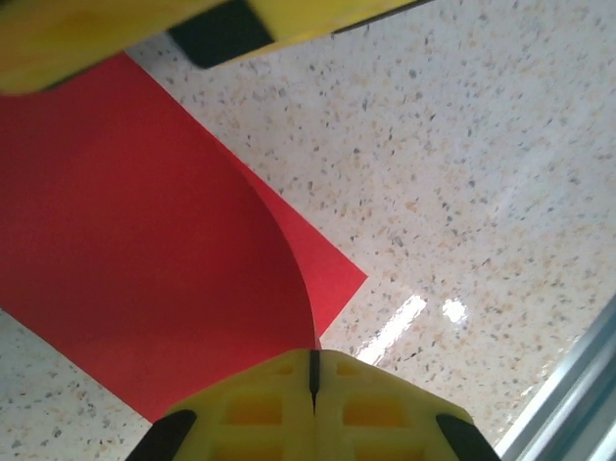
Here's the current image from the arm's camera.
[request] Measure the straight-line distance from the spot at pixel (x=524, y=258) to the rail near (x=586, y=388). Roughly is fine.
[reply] 73 mm
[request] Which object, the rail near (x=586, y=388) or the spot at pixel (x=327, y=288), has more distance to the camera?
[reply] the rail near (x=586, y=388)
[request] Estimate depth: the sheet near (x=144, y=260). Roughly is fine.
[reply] 142 mm
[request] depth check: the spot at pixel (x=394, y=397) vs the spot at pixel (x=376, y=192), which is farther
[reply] the spot at pixel (x=376, y=192)
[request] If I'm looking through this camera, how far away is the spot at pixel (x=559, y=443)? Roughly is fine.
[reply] 183 mm
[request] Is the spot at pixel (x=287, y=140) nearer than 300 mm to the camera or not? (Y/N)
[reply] Y
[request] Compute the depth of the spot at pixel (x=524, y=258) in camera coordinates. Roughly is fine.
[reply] 183 mm
